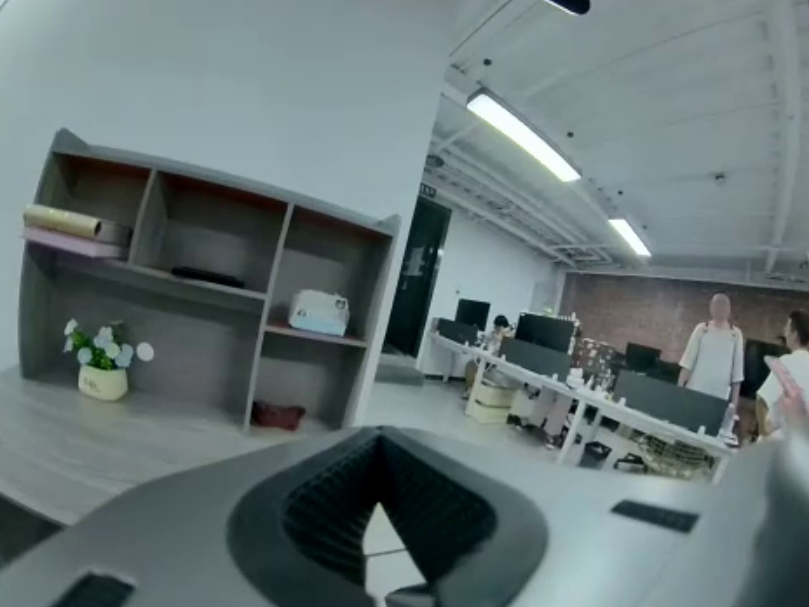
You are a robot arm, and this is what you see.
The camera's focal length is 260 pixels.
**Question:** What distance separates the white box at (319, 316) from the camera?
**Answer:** 597 mm

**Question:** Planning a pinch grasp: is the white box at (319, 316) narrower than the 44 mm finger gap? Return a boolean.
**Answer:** false

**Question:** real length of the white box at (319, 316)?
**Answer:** 142 mm

